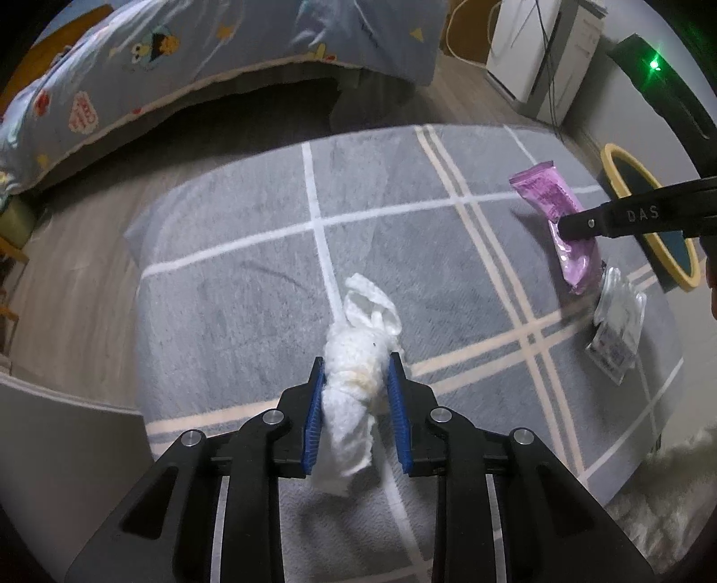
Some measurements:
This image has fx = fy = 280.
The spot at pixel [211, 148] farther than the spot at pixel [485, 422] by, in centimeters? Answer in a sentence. From the camera, the spot at pixel [211, 148] is more distant than the spot at pixel [485, 422] by 44.3 cm.
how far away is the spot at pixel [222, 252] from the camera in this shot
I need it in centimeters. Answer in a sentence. Along the camera's viewing axis, the spot at pixel [222, 252] is 18.5 cm out.
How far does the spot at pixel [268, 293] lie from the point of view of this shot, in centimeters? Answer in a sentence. The camera is separated from the spot at pixel [268, 293] by 17.4 cm.
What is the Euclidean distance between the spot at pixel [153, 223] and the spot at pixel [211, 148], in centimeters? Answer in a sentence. The distance from the spot at pixel [153, 223] to the spot at pixel [211, 148] is 54.9 cm.
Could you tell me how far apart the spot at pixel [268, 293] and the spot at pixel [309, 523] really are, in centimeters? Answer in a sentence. A straight line from the spot at pixel [268, 293] to the spot at pixel [309, 523] would be 14.6 cm long.
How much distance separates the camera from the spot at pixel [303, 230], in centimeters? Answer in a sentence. The depth at the spot at pixel [303, 230] is 19.4 cm.
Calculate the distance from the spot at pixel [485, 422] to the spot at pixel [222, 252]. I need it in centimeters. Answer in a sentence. Measured point to point, the spot at pixel [485, 422] and the spot at pixel [222, 252] are 21.3 cm apart.
